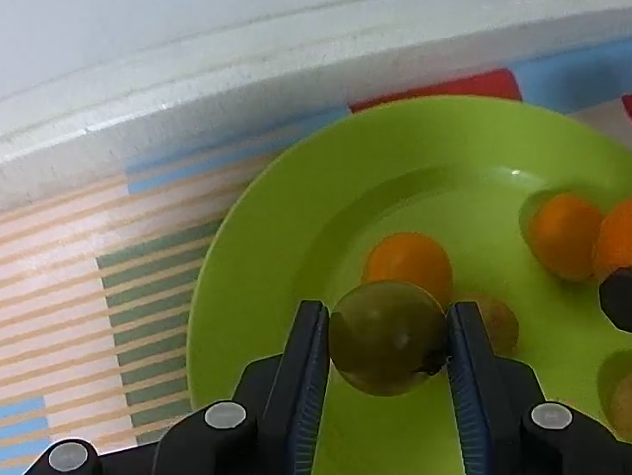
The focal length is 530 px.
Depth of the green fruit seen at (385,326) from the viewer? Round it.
11 centimetres

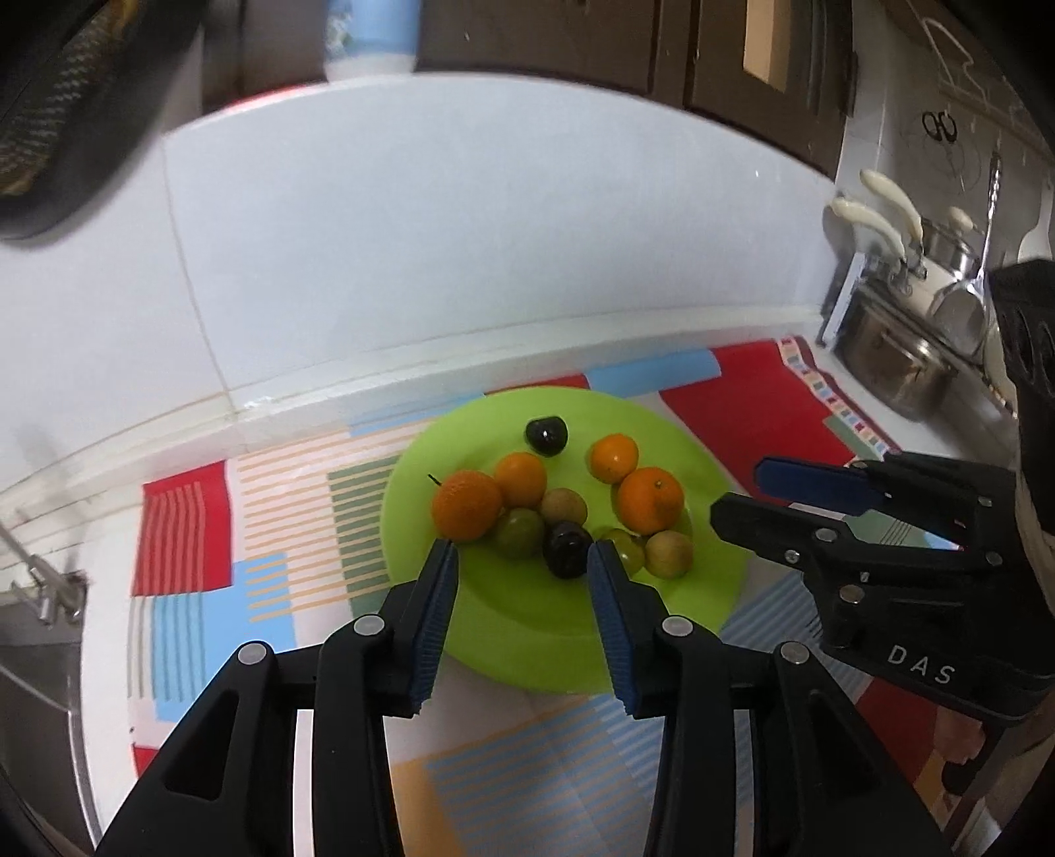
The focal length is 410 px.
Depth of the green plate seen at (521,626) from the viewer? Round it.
19 centimetres

